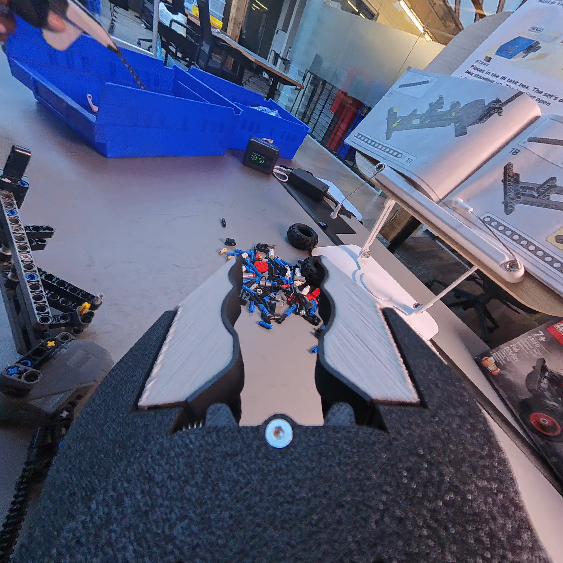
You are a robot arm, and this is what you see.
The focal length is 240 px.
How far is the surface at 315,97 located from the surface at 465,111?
About 590.7 centimeters

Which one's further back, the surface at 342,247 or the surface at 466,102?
The surface at 342,247

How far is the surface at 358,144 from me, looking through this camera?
About 36.6 centimeters

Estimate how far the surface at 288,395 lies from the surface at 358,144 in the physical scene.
About 36.8 centimeters

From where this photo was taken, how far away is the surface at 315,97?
About 490.8 centimeters

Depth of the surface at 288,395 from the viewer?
About 22.5 centimeters

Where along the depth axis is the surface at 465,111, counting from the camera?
About 27.5 centimeters

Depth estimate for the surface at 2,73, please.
About 40.7 centimeters

